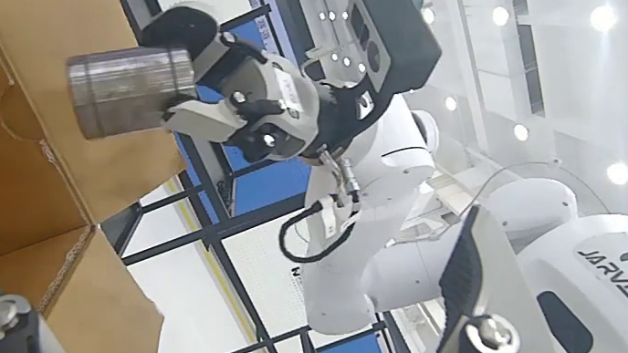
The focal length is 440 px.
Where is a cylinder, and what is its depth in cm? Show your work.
Location: (121, 92)
Edges: (72, 100), (193, 77)
Size in pixels = √((193 − 72)² + (100 − 77)²) = 123 px
Physical size ≈ 6.9 cm
Depth = focal length × physical size / size in pixels = 440 × 6.9 / 123 = 24.7 cm
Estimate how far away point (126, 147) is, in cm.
43.5
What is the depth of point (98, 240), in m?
0.39
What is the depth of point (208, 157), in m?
1.18
